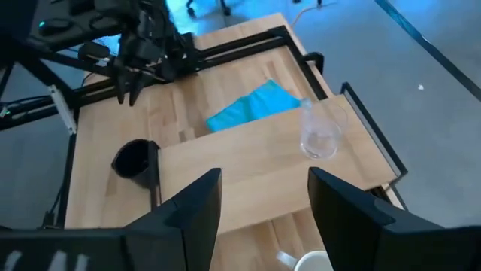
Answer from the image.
In order to align with the cup at column 325, row 119, should the arm translate left or right?
(1) right
(2) left

(1) right

Would moving the gripper 17 cm in its pointing direction leave it still before the cup at column 325, row 119?
(1) No
(2) Yes

(2) Yes

